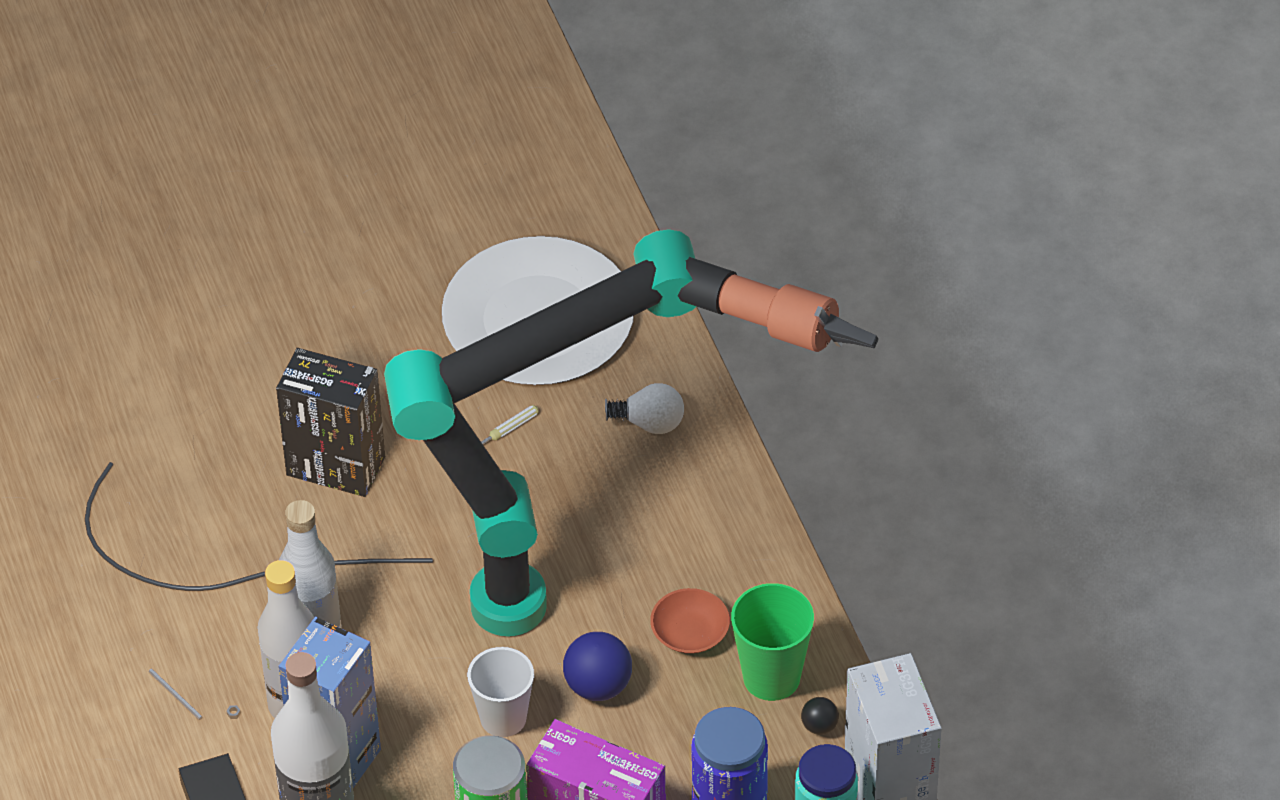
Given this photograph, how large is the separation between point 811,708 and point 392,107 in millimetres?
1004

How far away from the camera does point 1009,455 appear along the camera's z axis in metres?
6.288

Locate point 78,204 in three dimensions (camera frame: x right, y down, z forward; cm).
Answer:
(-64.7, -22.5, 540.6)

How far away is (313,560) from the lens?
4.872 m

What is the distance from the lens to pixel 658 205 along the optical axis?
6572 mm

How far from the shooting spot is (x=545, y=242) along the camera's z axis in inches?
210.19

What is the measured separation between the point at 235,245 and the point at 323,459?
1.222 feet

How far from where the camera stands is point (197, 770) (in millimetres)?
4877

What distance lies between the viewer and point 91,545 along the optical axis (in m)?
5.098

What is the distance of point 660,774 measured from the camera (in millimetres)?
4813

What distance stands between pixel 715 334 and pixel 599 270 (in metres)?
1.121

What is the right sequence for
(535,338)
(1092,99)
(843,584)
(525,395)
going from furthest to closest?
(1092,99) > (843,584) > (525,395) > (535,338)

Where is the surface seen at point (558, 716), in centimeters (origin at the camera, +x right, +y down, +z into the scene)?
(-8.6, 33.4, 495.0)

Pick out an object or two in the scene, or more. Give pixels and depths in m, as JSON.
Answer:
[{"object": "cup", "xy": [501, 689], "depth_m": 4.948}, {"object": "bulb", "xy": [650, 408], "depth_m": 5.145}]

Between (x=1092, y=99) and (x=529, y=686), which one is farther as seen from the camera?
(x=1092, y=99)

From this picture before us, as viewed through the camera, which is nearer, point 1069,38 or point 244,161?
point 244,161

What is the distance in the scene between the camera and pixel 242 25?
5.579 metres

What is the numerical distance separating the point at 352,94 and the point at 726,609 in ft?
2.886
